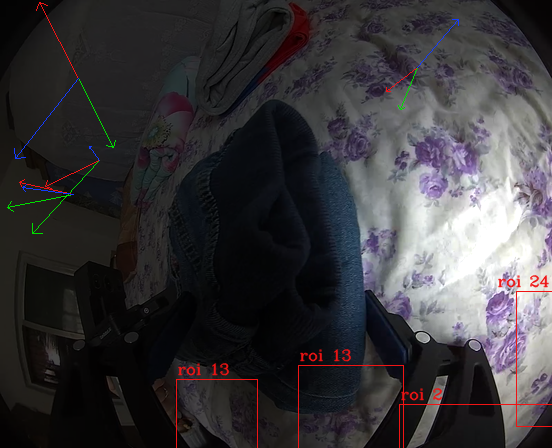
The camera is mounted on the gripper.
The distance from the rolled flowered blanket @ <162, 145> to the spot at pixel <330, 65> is 41 centimetres.
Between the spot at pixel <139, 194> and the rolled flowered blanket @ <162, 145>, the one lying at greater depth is the spot at pixel <139, 194>.
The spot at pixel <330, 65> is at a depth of 16 centimetres.
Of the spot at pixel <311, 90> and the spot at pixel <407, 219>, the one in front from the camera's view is the spot at pixel <407, 219>.
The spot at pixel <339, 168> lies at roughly 14 centimetres from the camera.
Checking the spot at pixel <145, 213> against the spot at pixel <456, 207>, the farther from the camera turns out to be the spot at pixel <145, 213>.
